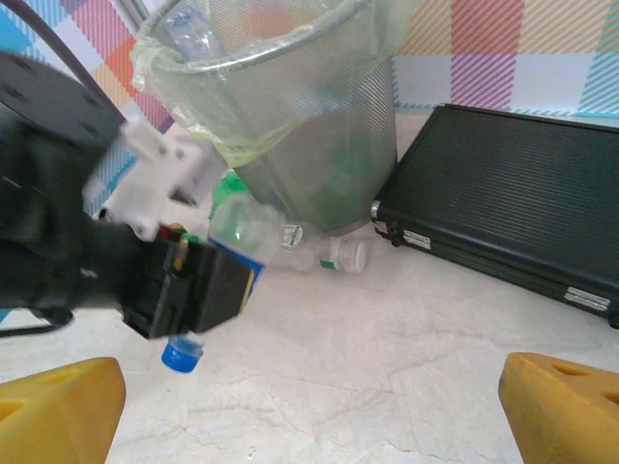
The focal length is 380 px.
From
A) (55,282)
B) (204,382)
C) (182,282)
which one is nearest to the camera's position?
(55,282)

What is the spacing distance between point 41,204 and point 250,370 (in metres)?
0.342

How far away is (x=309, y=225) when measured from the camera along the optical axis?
486 millimetres

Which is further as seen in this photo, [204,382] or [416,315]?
[204,382]

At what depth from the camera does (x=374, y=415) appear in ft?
1.249

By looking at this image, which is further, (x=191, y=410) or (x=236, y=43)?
(x=236, y=43)

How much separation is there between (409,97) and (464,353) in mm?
438

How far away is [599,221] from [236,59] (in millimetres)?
364

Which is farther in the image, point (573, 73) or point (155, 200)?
point (573, 73)

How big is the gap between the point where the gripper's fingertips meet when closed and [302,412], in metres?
0.347

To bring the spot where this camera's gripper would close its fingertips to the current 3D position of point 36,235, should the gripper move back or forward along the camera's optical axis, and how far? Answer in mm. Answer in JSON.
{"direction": "forward", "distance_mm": 72}

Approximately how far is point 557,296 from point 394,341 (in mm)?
168

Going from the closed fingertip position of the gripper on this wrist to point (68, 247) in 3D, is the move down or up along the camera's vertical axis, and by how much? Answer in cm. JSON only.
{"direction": "up", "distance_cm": 2.8}

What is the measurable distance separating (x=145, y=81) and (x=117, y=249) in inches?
7.93

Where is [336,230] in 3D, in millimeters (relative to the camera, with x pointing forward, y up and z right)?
(512, 4, 42)

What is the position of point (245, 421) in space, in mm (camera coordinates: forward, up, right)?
(415, -207, -66)

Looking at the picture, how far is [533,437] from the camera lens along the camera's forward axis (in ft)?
0.268

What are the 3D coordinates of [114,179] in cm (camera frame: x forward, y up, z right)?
(81.0, 11.6, -40.8)

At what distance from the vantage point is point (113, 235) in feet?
0.732

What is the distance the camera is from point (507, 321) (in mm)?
394

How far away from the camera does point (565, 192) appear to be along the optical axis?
38.8 cm

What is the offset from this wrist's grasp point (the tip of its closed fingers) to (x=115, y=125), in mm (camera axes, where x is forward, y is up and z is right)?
(84, 86, -90)

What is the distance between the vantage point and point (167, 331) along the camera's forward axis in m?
0.236

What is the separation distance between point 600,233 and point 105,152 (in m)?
0.412

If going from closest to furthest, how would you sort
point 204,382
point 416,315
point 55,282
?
point 55,282 → point 416,315 → point 204,382

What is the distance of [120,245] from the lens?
0.225 meters

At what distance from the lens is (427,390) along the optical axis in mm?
379
